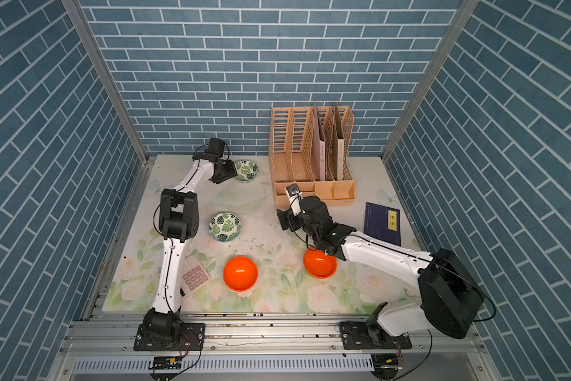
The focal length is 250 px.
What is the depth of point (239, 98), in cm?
102.5
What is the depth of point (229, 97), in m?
1.025
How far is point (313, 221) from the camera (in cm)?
66.5
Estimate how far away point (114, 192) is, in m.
1.019
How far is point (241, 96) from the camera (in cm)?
101.3
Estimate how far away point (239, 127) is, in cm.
113.5
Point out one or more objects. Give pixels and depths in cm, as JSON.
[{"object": "beige desk file organizer", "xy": [305, 143], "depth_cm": 117.1}, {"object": "aluminium base rail", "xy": [88, 356], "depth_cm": 72.7}]
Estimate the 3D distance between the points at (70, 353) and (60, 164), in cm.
54.5
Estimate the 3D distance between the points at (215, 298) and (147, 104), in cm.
79.7
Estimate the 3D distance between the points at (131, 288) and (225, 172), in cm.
51.1
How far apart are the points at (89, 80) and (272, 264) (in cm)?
90.5
